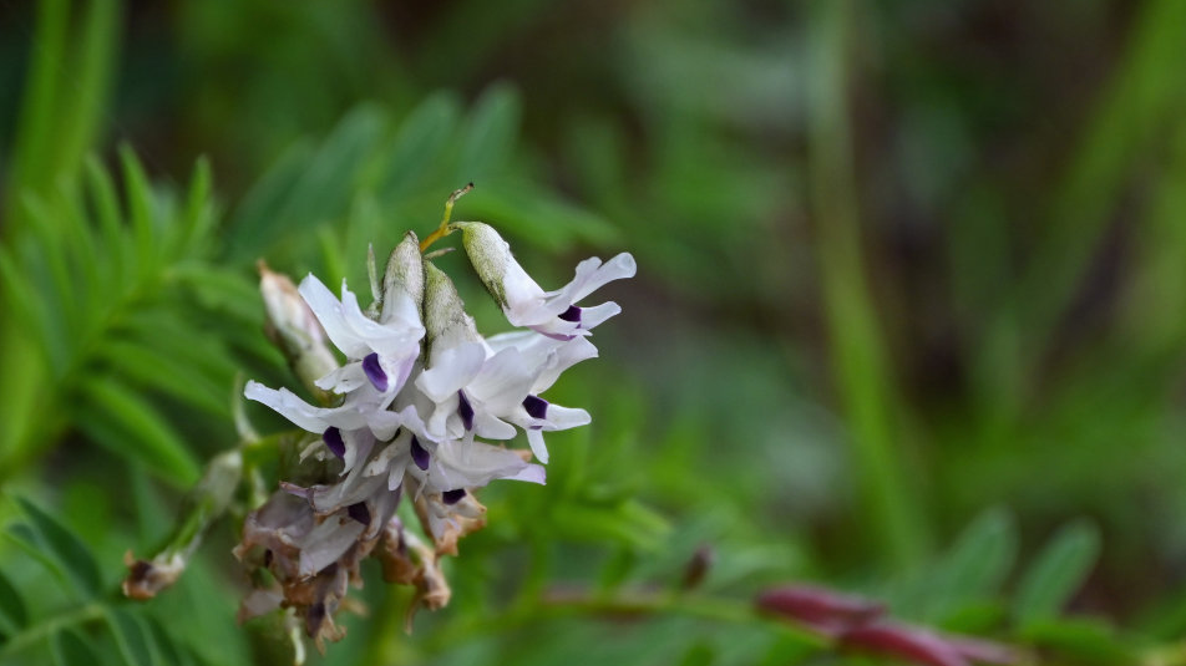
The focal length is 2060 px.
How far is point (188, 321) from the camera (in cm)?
18.0
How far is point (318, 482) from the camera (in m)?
0.149
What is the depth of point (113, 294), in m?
0.179
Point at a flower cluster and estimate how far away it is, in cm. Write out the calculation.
Pixel: (407, 420)
Endpoints: (251, 615), (622, 254)
Size in pixels = sqrt((622 - 251)^2 + (615 - 254)^2) = 518 px
Actual size: about 3.6 cm
Distance = focal length * actual size / size in pixels = 2060 * 3.6 / 518 = 14.3 cm
